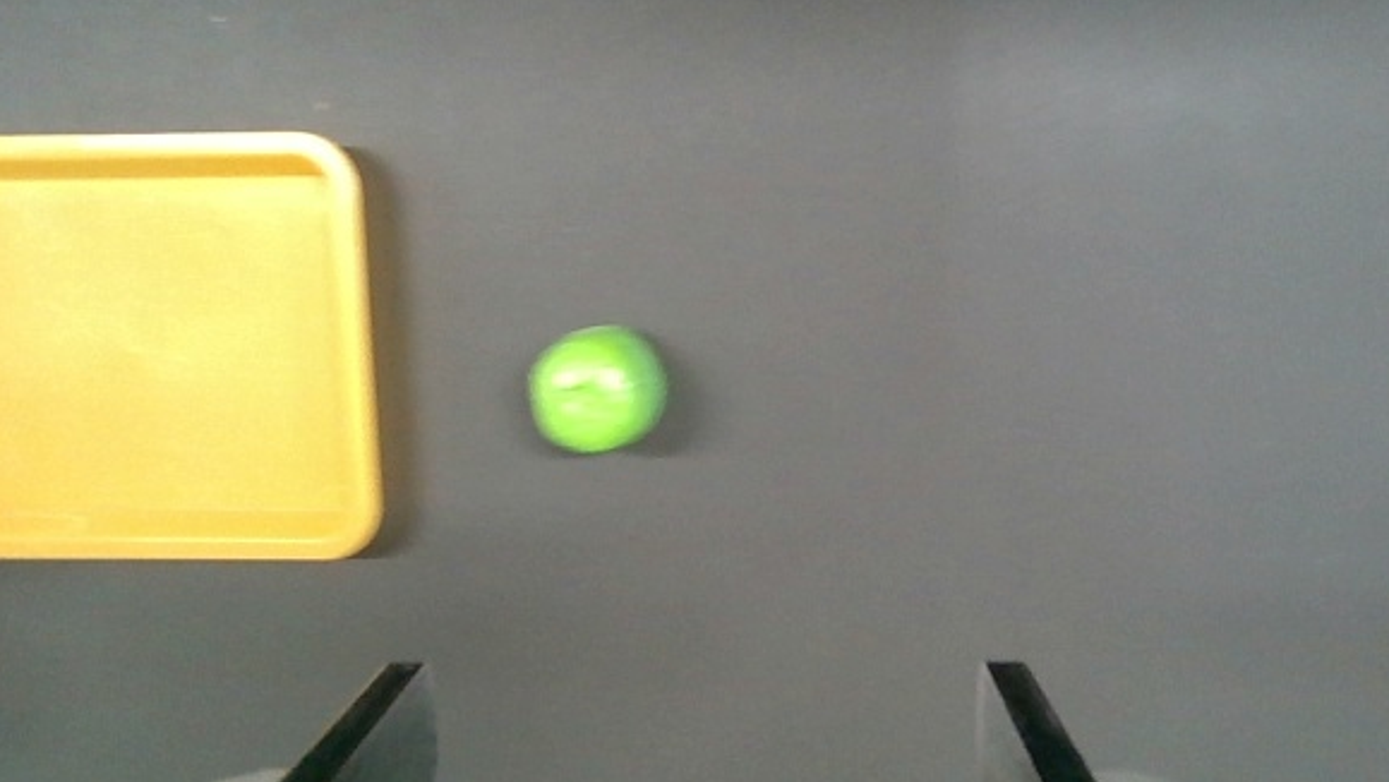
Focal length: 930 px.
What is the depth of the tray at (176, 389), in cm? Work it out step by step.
Real span ≈ 26.2 cm
Edge pixels: (178, 137), (178, 555)
Span in the image = 555 − 137 = 418 px
Distance = focal length × real span ÷ span in the image = 930 × 26.2 ÷ 418 = 58.3 cm
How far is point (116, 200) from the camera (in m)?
0.583
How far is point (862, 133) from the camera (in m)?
0.567
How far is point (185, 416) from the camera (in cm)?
59.9
